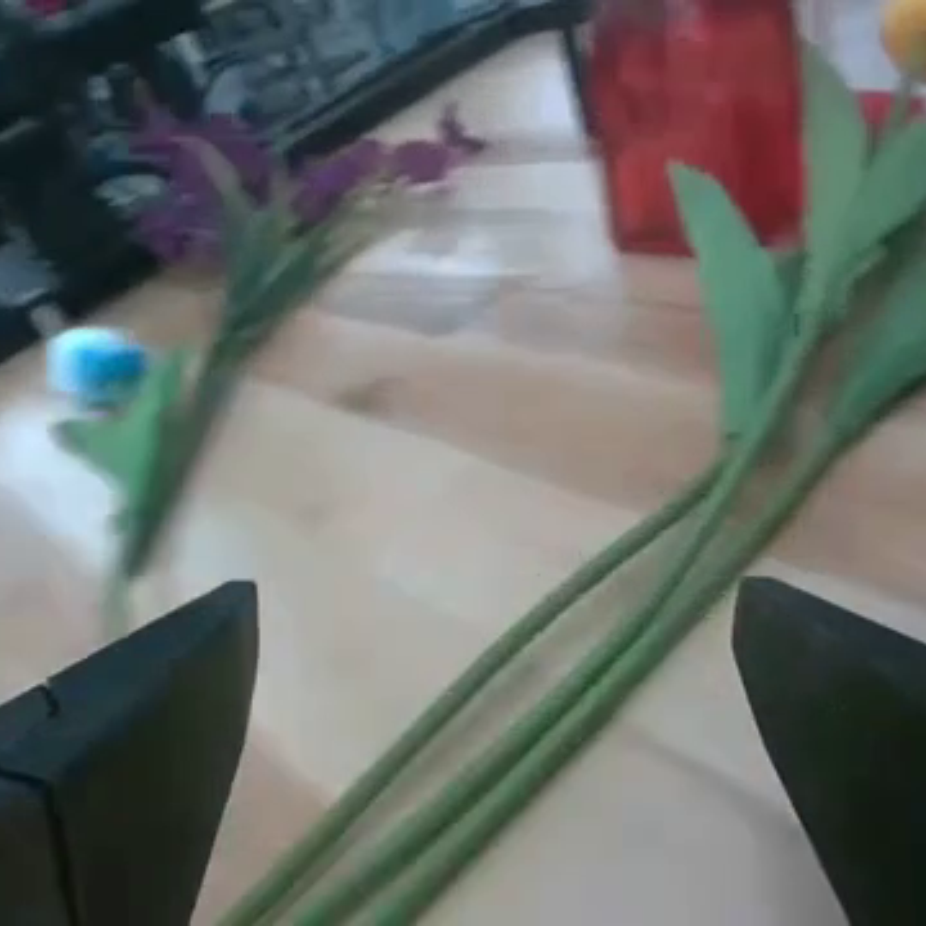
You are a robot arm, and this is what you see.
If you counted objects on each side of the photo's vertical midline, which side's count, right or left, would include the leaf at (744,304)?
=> Right.
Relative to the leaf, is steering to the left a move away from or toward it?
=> Away from.
